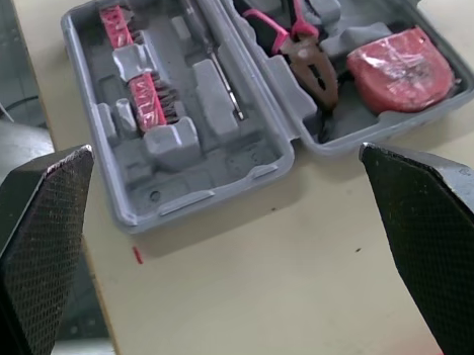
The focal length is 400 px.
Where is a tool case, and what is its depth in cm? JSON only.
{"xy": [172, 207], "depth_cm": 23.6}
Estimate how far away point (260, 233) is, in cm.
24.5
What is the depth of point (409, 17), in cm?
28.4
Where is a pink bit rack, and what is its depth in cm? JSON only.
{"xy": [137, 81], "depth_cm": 29.0}
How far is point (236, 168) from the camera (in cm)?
25.9
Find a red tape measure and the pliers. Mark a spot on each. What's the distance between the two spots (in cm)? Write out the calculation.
Red tape measure: pixel (399, 71), depth ≈ 25.6 cm
Pliers: pixel (294, 36), depth ≈ 29.5 cm
Offset in the image plane ≈ 6.7 cm
Depth offset = 29.5 - 25.6 = 3.9 cm
Straight-line distance = sqrt(offset in the image plane^2 + depth offset^2) = sqrt(6.7^2 + 3.9^2) = 7.8 cm
